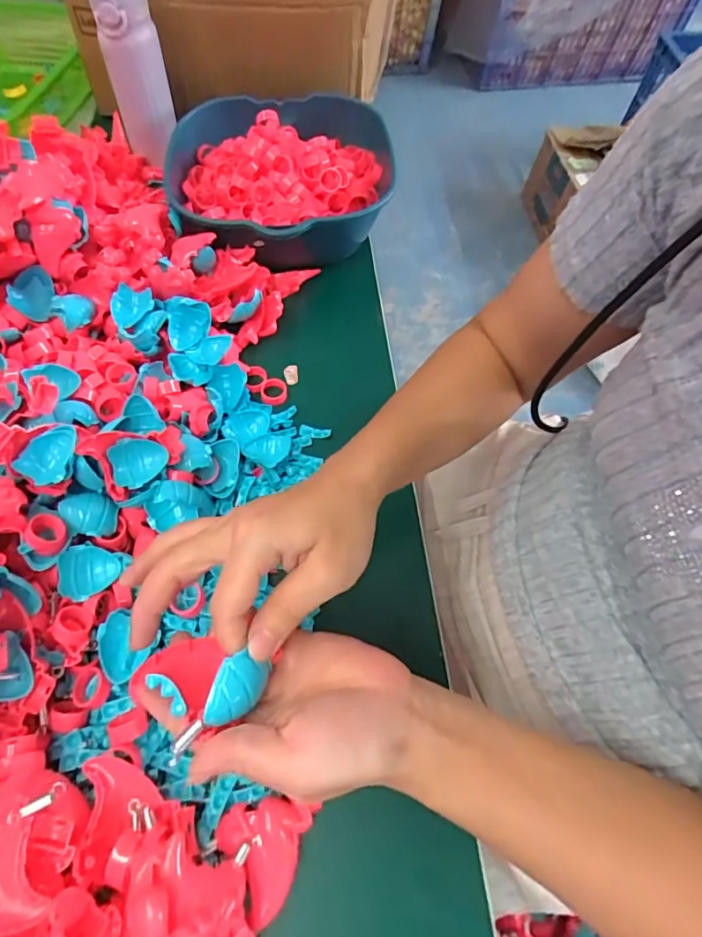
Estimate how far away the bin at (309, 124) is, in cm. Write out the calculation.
Opposite edges: (163, 182), (394, 182)
Real size ~ 27.2 cm
Size in pixels = 394 - 163 = 231 px
Focal length ~ 510 px
Depth = focal length * real size / size in pixels = 510 * 27.2 / 231 = 60.1 cm
